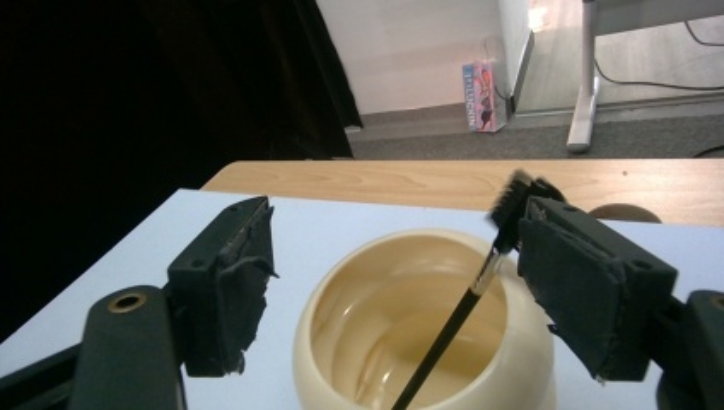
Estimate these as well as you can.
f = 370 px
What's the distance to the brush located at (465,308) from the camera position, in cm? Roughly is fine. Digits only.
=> 15
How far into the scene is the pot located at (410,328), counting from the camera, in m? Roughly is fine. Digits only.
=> 0.20
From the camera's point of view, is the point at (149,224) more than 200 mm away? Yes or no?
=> yes
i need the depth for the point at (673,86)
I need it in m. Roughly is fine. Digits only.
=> 1.38
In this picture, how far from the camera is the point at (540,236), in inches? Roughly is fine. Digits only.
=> 3
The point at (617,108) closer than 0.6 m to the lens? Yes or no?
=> no
